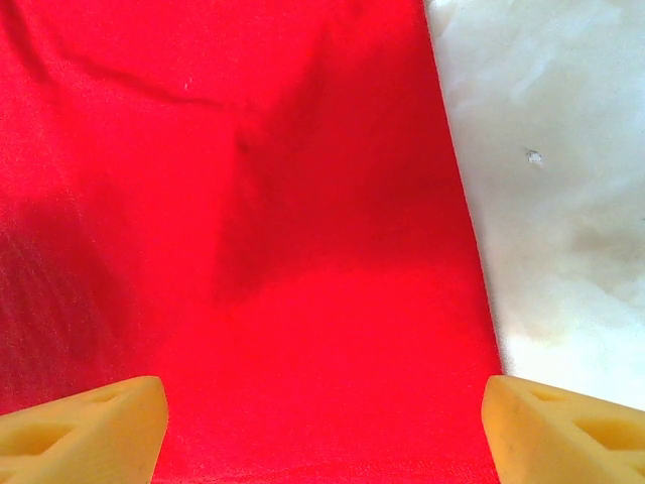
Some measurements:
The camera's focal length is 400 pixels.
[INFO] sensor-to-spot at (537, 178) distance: 0.138 m.
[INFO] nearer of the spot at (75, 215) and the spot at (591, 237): The spot at (591, 237).
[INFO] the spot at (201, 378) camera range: 0.208 m.
